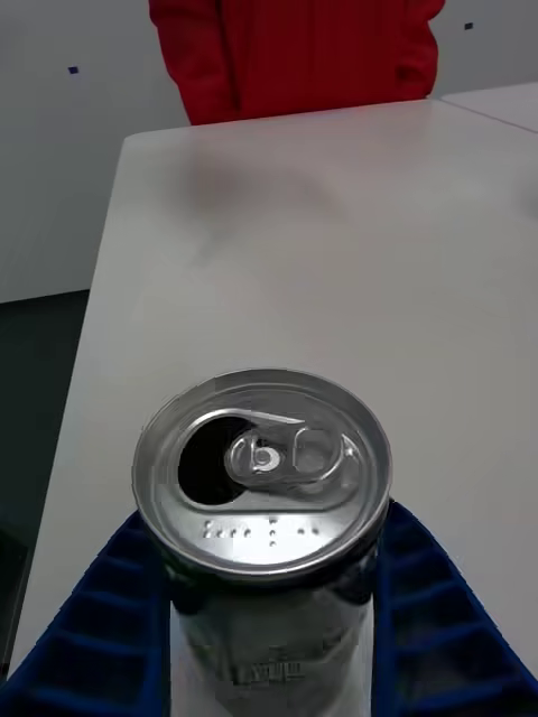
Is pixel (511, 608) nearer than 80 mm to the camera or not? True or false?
false

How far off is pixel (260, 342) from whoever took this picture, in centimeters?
28 cm

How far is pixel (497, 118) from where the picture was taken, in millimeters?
668 mm

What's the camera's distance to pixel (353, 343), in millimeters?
276 mm

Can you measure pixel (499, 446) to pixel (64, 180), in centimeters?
164 cm

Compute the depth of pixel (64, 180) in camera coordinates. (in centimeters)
148 cm

